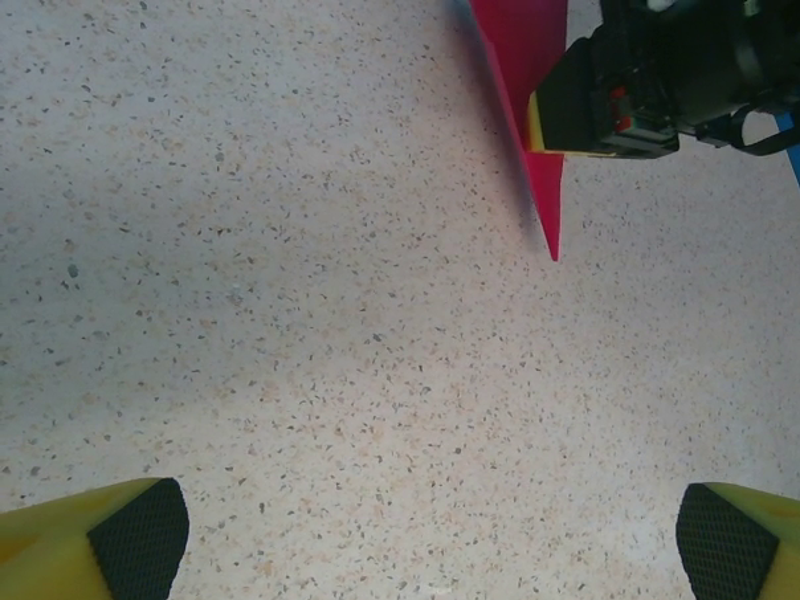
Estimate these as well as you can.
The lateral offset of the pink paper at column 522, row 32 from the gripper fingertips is 5.8 cm right.
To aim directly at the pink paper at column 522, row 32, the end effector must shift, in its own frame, up.
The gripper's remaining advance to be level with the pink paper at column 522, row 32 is 32.3 cm.
